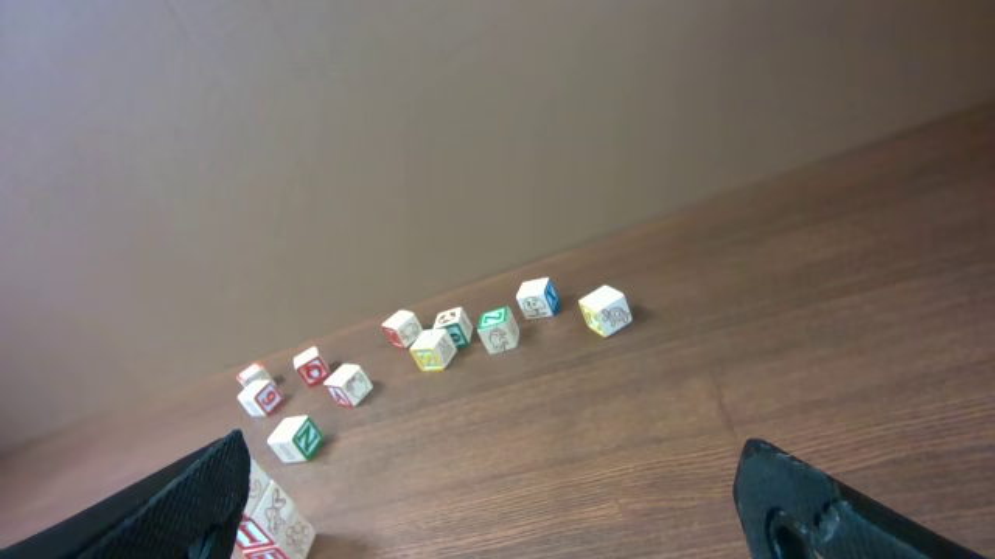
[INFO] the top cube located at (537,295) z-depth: 50 cm
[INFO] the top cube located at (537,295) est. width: 4 cm
